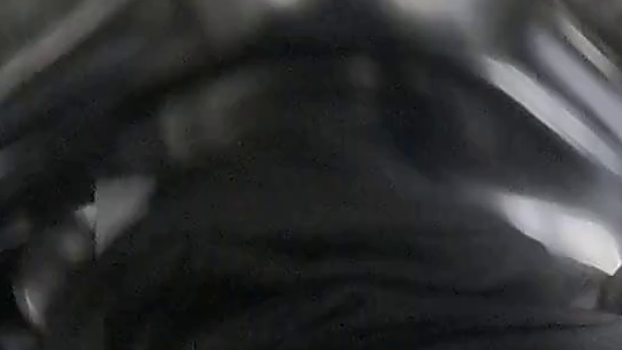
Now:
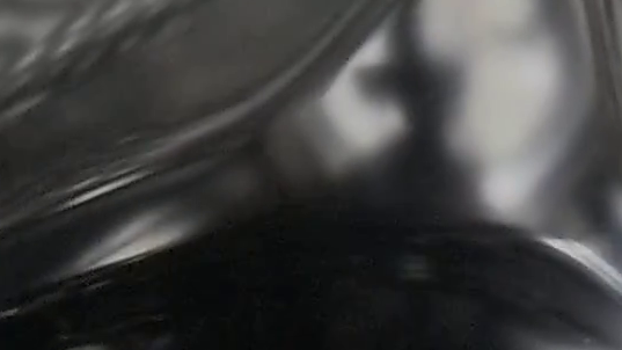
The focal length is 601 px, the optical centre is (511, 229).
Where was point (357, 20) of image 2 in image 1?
out of view
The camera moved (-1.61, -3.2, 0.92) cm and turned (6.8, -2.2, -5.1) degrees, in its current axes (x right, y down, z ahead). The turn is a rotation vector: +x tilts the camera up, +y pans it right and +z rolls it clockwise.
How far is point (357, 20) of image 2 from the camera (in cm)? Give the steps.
In image 1: out of view, so can't triangulate
Depth ≈ 14.9 cm
